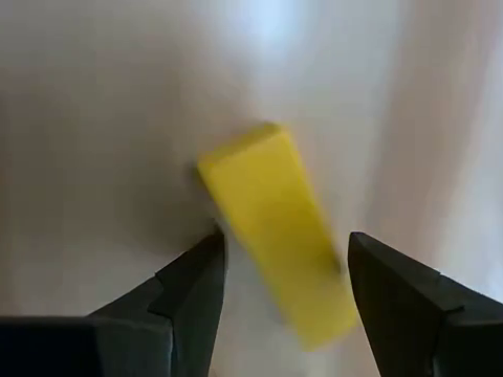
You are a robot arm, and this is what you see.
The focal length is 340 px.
In this image, how far are the gripper's fingertips from the lone yellow block at x=277, y=243, in metres?
0.013 meters.
